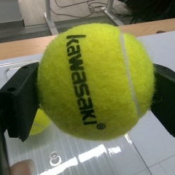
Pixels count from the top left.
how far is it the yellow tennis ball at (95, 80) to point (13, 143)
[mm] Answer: Around 201 millimetres, point to point.
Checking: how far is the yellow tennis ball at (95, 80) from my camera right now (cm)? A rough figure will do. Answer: Roughly 7 centimetres from the viewpoint.
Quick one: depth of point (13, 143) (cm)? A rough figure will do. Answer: Estimated at 22 centimetres.
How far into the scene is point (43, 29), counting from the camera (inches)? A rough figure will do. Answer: Estimated at 67 inches.
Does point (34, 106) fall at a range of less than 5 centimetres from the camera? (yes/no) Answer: no
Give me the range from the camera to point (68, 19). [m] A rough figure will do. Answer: Maybe 1.89 metres.
